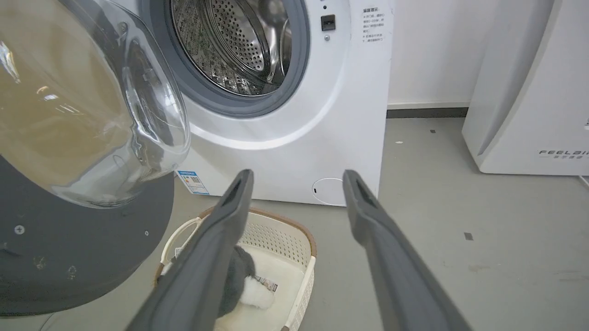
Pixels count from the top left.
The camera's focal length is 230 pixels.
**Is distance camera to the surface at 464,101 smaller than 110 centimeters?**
yes

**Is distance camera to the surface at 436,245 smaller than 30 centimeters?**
no

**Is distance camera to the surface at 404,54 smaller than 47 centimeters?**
no

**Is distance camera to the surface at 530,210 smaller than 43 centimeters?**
no

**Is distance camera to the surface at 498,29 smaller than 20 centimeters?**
no

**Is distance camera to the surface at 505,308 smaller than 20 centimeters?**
no

